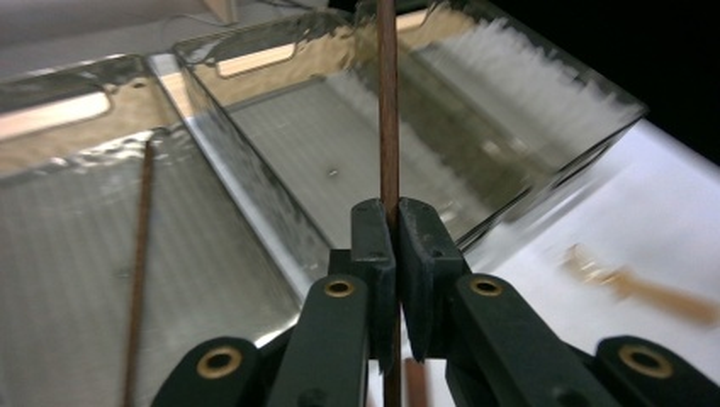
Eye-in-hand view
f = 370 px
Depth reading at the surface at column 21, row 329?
around 22.4 cm
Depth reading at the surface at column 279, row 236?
around 28.4 cm
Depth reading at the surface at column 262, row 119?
around 36.3 cm
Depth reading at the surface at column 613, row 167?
around 40.6 cm
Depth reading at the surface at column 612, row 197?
around 37.7 cm
